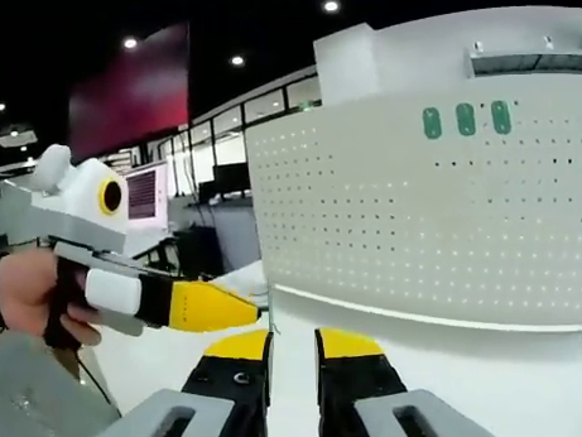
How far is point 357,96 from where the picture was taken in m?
2.523

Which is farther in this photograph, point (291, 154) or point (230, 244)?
point (230, 244)

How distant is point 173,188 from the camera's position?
590.6cm

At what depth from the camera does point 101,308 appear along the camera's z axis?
4.42 inches

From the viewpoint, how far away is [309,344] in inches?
15.43

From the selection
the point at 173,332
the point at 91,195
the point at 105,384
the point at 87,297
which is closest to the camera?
the point at 87,297

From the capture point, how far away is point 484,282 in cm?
31.2

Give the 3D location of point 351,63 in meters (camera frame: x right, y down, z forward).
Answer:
(0.650, -1.650, 2.464)

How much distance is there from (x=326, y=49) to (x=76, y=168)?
3.147 meters

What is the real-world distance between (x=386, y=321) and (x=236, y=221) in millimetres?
2195

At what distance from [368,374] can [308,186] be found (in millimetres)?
433

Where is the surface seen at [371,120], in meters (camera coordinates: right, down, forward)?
(0.125, -0.150, 0.380)

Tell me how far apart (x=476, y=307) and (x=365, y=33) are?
9.588 ft

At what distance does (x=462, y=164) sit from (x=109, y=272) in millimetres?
394

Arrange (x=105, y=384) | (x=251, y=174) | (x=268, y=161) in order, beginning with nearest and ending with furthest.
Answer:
(x=105, y=384)
(x=268, y=161)
(x=251, y=174)

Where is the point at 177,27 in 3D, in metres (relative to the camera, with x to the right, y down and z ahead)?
(-0.340, -0.559, 0.586)

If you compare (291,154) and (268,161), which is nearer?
(291,154)

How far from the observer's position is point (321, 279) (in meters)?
0.521

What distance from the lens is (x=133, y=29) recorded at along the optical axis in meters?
2.190

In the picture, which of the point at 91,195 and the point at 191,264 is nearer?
the point at 91,195

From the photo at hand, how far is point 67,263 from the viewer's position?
0.116 m

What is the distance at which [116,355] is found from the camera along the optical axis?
0.356 m

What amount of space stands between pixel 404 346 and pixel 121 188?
401mm
